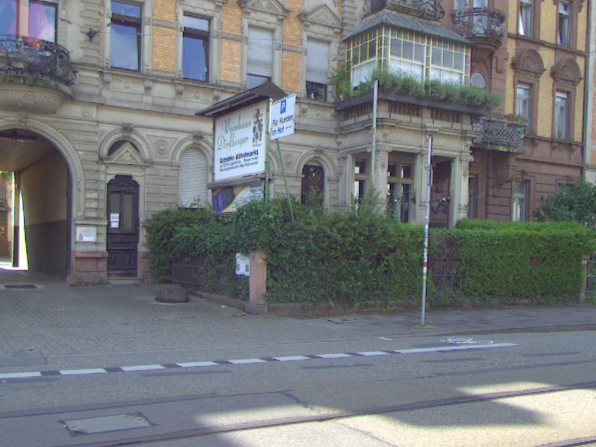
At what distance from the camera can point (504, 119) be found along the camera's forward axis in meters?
25.2

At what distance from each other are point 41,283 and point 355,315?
8.29 metres

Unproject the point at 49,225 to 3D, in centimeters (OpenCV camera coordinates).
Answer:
(-844, 5, 2037)

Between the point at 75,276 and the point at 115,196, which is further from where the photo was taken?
the point at 115,196

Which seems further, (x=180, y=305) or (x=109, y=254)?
(x=109, y=254)

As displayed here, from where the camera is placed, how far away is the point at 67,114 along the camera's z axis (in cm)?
1635

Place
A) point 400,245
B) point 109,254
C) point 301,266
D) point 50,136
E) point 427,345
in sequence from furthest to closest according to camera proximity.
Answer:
point 109,254 → point 50,136 → point 400,245 → point 301,266 → point 427,345

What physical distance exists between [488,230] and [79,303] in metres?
10.3

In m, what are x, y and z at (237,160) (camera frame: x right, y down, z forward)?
(-1.40, -1.38, 14.11)

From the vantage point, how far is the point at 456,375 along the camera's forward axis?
24.2 feet

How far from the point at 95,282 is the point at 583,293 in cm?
1376

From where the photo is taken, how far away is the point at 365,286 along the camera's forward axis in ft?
47.6

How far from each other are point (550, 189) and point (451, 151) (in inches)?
321

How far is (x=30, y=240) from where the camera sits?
23.7m

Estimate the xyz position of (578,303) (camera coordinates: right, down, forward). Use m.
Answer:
(7.23, 2.04, 17.10)

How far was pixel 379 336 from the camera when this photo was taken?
1043 cm

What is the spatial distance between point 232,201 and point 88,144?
6.08 metres

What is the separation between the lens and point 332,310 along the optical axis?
13283mm

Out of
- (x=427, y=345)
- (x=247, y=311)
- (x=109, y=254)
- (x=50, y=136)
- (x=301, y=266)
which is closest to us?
(x=427, y=345)

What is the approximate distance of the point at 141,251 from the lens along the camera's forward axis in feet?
57.4

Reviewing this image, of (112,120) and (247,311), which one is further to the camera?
(112,120)

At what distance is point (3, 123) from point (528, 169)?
2049 centimetres

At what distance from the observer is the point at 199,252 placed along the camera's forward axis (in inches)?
599
